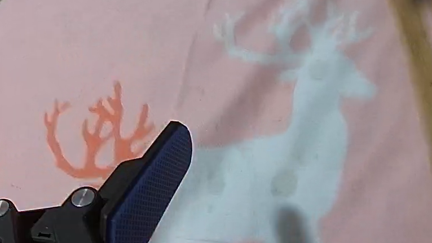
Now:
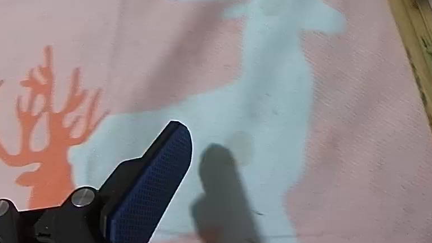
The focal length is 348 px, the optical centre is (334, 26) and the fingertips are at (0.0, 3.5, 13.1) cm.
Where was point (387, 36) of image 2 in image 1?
[408, 103]
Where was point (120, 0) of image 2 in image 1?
[187, 52]
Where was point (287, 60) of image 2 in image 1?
[328, 118]
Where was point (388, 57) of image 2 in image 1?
[407, 120]
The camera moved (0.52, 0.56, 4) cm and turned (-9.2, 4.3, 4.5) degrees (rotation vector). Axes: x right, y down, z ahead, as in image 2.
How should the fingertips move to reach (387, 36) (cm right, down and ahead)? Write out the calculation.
Match in image 1: (408, 103)
Lens distortion: small
With the camera's turn undone = (408, 103) rotated by (9.2, -4.3, -4.5) degrees = (383, 41)
Shift in y = 41 - 36 = 5 px, too small to triangulate
Depth by eye ≈ 15.2 cm
Right of the camera = (x - centre x) × depth / focal length = (387 - 334) × 15.2 / 348 = 2.3 cm
Down from the camera = (y - centre y) × depth / focal length = (36 - 26) × 15.2 / 348 = 0.4 cm
Offset = (right, down, depth) - fingertips = (2.3, 0.4, 15.2) - (0.0, 3.5, 13.1) = (2.3, -3.1, 2.1) cm
Between the fingers? no
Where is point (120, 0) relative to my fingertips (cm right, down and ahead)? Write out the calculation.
Match in image 1: (187, 52)
Lens distortion: too large to triangulate
Depth by eye ≈ 15.9 cm
Right of the camera ≈ -11.3 cm
Down from the camera ≈ -1.4 cm
Offset = (right, down, depth) - fingertips = (-11.3, -1.4, 15.9) - (0.0, 3.5, 13.1) = (-11.3, -4.9, 2.8) cm
Between the fingers? no
